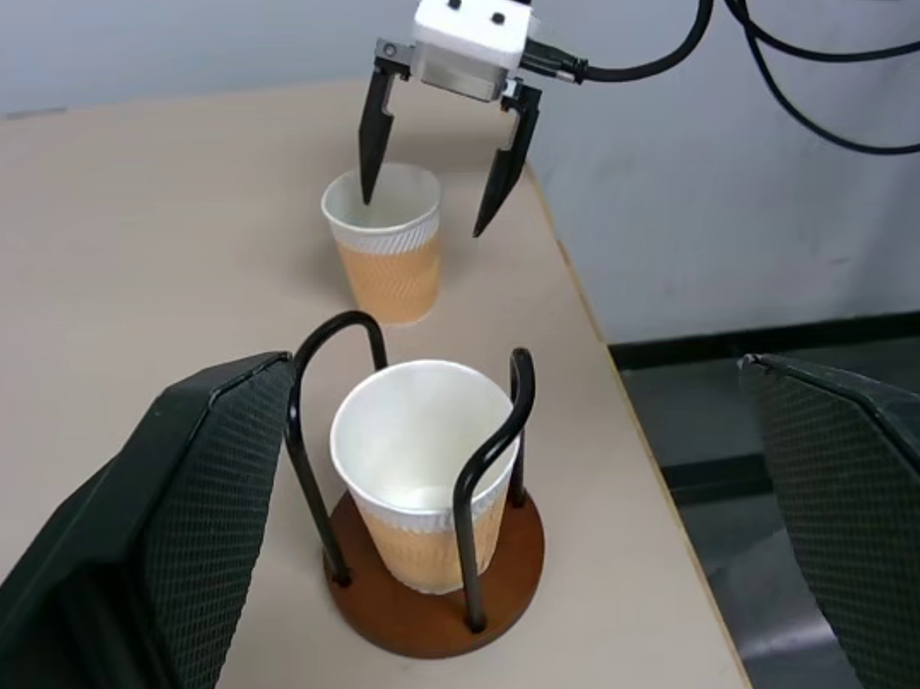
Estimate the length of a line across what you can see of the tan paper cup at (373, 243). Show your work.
Actual size ≈ 6.1 cm
Endpoints: (337, 243), (438, 243)
Size in pixels = 438 - 337 = 101 px
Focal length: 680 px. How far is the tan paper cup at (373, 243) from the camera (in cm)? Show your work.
Depth = focal length * actual size / size in pixels = 680 * 6.1 / 101 = 41.1 cm
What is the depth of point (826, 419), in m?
0.081
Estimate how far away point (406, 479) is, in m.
0.322
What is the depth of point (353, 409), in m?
0.276
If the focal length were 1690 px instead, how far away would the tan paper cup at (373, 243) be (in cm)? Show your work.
Depth = focal length * actual size / size in pixels = 1690 * 6.1 / 101 = 102.1 cm
